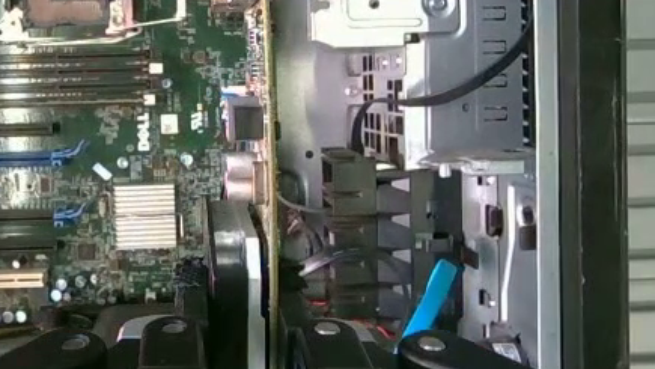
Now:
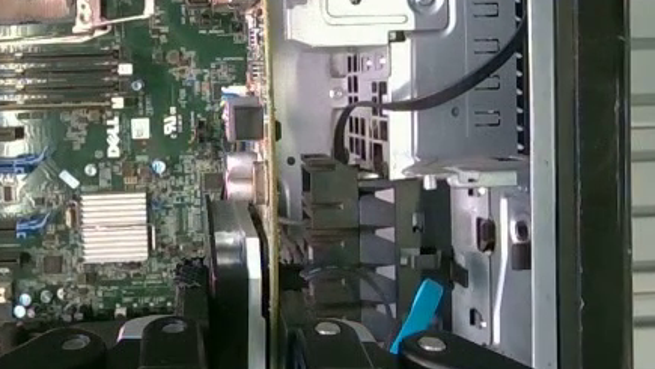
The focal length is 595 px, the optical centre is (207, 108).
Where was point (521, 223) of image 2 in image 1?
[527, 209]
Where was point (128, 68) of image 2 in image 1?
[159, 67]
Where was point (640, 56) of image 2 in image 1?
[638, 56]
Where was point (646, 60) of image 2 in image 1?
[644, 60]
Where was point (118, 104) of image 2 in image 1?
[149, 101]
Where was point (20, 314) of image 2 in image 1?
[56, 297]
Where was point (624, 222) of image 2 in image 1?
[620, 206]
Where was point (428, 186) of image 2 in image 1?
[443, 173]
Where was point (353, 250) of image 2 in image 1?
[371, 235]
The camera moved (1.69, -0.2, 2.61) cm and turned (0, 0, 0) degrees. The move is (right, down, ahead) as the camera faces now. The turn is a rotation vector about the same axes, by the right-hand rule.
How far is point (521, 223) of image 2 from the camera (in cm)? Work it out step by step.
In image 1: (527, 209)
Lens distortion: small
With the camera's turn undone = (527, 209) rotated by (0, 0, 0) degrees = (527, 209)
Disparity in y = 209 - 223 = -14 px
Pixels from centre = 209 - 108 = 101 px
Depth = (focal length * move down - pixels from centre * move ahead) / disparity = (595 * (-0.2) - 101 * 2.61) / (-14) = (-119 - 263.61) / (-14) = -382.61 / (-14) = 27.3 cm
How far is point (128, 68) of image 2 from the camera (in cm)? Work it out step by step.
In image 1: (159, 67)
Lens distortion: small
With the camera's turn undone = (159, 67) rotated by (0, 0, 0) degrees = (159, 67)
Disparity in x = 159 - 128 = 31 px
Pixels from centre = 159 - 207 = -48 px
Depth = (focal length * move right - pixels from centre * move ahead) / disparity = (595 * 1.69 - (-48) * 2.61) / 31 = (1005.55 - (-125.28)) / 31 = 1130.83 / 31 = 36.5 cm
